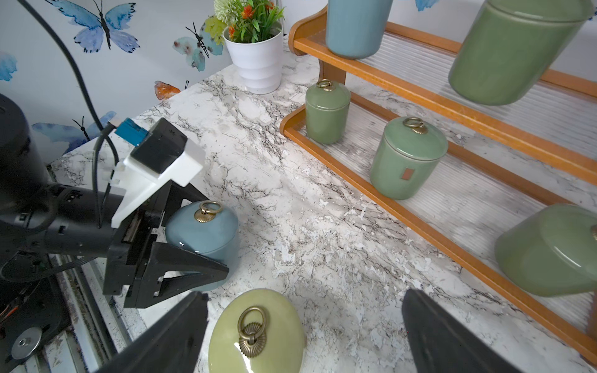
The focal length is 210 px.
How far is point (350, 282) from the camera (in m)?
0.273
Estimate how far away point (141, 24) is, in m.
0.475
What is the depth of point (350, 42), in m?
0.253
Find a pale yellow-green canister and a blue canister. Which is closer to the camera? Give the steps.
Pale yellow-green canister: at (255, 333), depth ≈ 16.5 cm
Blue canister: at (206, 232), depth ≈ 21.5 cm
Compare the depths: 16.5 < 21.5
Closer to the camera: pale yellow-green canister
